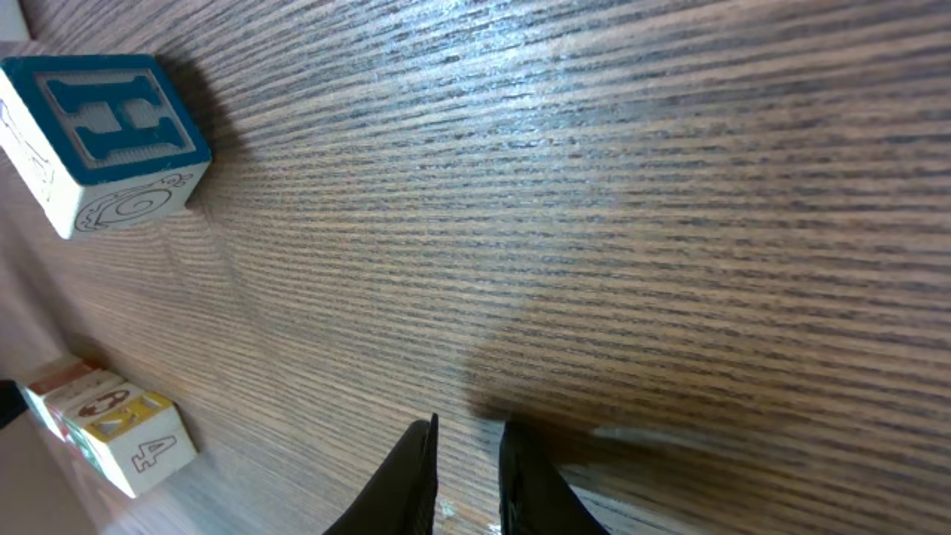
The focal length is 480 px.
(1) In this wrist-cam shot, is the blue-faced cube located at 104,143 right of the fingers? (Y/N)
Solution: N
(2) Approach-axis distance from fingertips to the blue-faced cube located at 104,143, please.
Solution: ~32 mm
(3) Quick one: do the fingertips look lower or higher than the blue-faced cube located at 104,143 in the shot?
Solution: lower
